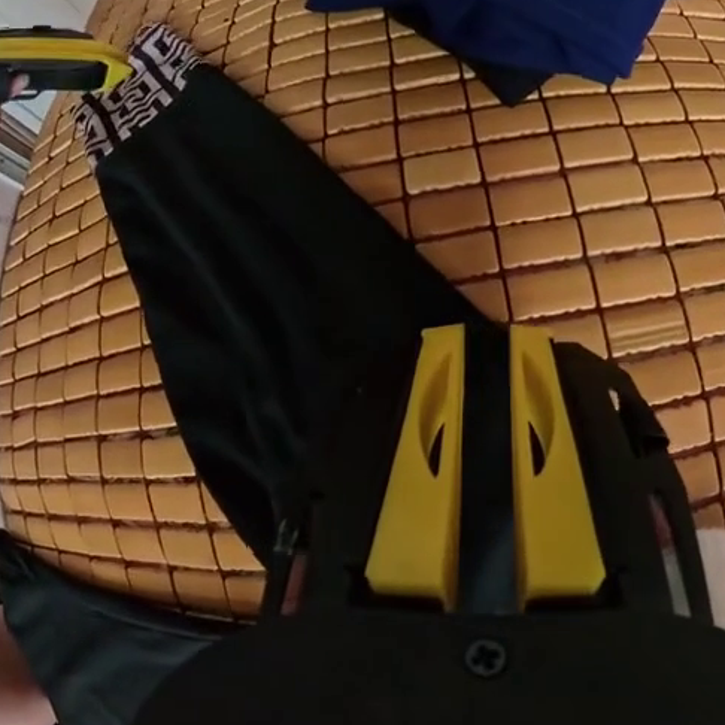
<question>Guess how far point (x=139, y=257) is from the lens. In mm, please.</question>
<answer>222 mm from the camera.</answer>
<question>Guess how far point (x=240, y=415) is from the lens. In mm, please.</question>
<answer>About 192 mm from the camera.</answer>
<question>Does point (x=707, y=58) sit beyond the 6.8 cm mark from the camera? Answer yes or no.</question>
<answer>yes</answer>
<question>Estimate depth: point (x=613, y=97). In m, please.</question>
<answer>It's 0.157 m away.</answer>
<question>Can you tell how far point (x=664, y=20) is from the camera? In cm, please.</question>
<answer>Point (x=664, y=20) sits about 15.0 cm away.</answer>
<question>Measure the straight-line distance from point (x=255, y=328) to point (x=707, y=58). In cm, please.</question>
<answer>roughly 29.1 cm</answer>
